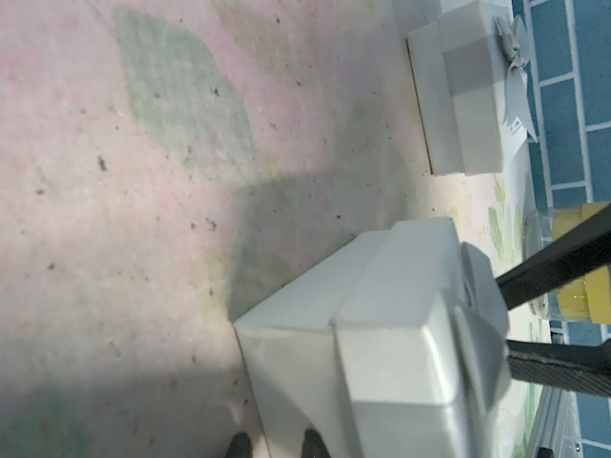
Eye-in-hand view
[request] Estimate how far from the lens the bow seen at 513,48 is. Answer in centimetres.
[reply] ~19.6cm
[request] Tell me the distance between the camera and the lid seen at 397,327. Answer in centimetres.
[reply] ~8.1cm
[request] the depth at the point at 313,390? Answer in centimetres.
[reply] ~9.1cm
[request] If I drew a straight line from the lid seen at 397,327 to the bow seen at 513,48, how long would it be? Answer in centimetres.
[reply] ~17.5cm
[request] Please estimate how far the point at 61,441 lies from the point at 229,363. Answer in centimetres.
[reply] ~3.8cm
[request] From the camera's point of view, which is nearer: the point at 436,44 or the point at 532,108?
[reply] The point at 436,44
[request] Would you say the point at 229,363 or the point at 61,441 is farther from the camera?
[reply] The point at 229,363
